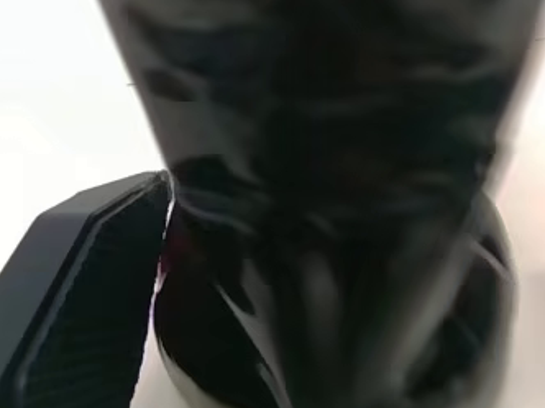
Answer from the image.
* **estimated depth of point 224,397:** 82mm
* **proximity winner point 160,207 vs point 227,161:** point 227,161
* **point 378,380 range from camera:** 77mm
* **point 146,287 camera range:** 88mm
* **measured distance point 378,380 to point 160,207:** 38mm
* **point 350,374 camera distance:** 75mm
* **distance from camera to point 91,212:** 77mm
